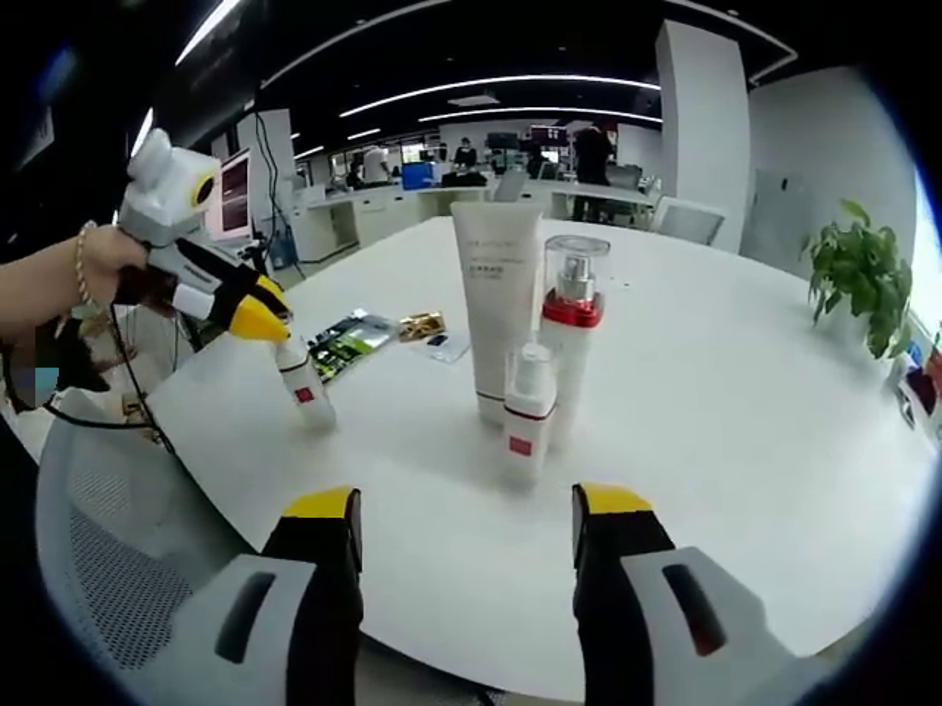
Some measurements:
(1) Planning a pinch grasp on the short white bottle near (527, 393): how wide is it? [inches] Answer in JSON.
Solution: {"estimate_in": 1.1}
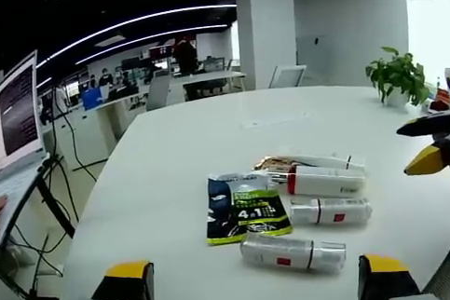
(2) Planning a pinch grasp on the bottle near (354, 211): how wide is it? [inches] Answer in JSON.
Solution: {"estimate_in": 1.4}
